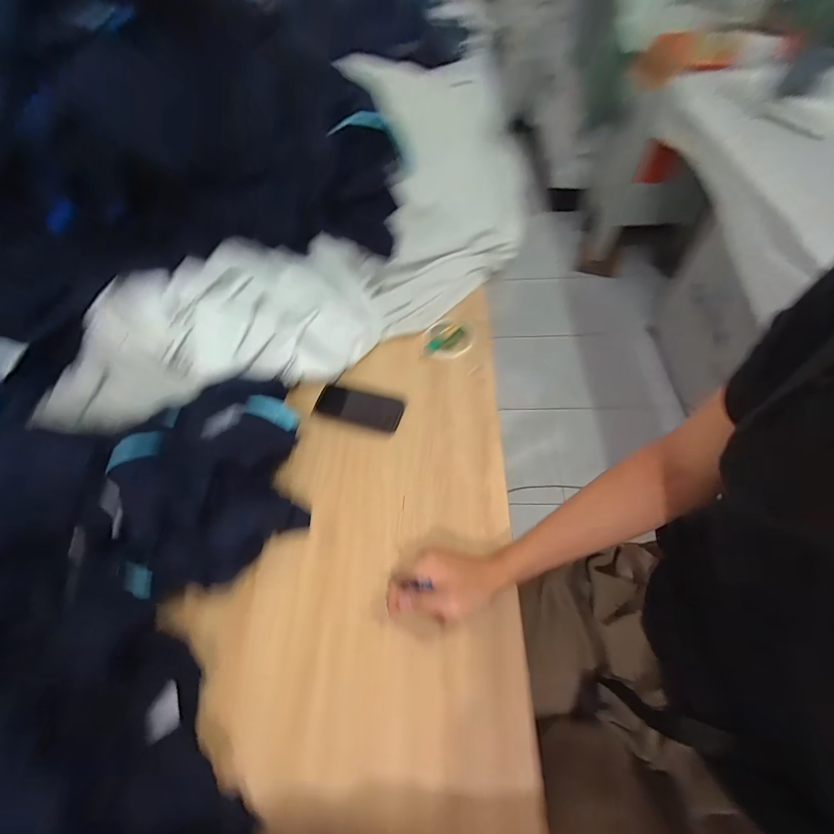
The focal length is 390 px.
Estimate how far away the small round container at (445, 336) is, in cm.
75.8
